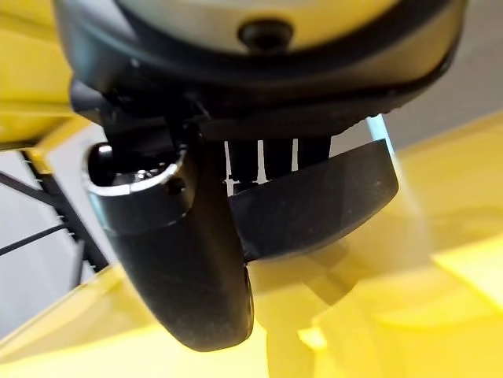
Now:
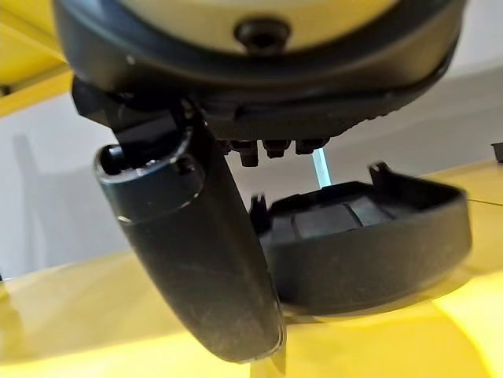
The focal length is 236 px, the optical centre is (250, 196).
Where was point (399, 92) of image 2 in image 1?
on the gripper
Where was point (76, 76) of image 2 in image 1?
on the gripper
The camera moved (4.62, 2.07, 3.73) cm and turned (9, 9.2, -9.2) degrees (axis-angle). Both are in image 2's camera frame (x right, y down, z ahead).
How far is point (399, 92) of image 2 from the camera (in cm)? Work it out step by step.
Match in image 1: it moves with the camera, so can't triangulate
Depth by eye ≈ 6.4 cm
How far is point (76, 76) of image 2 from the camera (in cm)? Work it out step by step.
Match in image 1: it moves with the camera, so can't triangulate
Depth by eye ≈ 5.6 cm
